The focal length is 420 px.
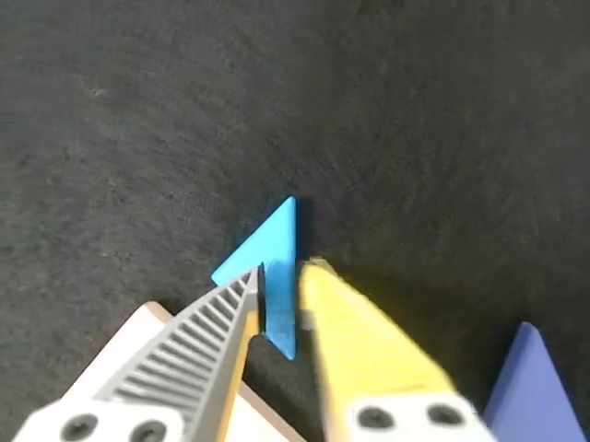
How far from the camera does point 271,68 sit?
0.131 metres

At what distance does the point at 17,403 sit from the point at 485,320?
0.490ft

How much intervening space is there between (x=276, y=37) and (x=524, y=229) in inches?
3.73

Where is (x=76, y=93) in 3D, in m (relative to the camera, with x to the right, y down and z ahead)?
(-0.066, -0.039, 0.134)

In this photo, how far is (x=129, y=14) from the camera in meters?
0.133

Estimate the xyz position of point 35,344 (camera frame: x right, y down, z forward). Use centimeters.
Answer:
(-8.0, 4.1, 13.5)

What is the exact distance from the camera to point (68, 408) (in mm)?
71

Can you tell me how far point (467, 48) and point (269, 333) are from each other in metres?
0.103

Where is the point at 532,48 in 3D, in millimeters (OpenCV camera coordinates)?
(73, -50, 124)

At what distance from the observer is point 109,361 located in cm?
12.7

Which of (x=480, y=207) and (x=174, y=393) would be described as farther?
(x=480, y=207)

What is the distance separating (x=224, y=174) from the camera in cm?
13.1

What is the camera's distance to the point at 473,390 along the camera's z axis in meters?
0.125

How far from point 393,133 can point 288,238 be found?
4.5 cm

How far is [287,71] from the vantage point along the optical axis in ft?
0.427

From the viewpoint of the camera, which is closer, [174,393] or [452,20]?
[174,393]

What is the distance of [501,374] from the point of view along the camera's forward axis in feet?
0.400

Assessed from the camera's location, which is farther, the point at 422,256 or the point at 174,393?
the point at 422,256

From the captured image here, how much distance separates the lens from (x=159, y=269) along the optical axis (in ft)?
0.434

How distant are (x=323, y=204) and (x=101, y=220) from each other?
0.070 metres
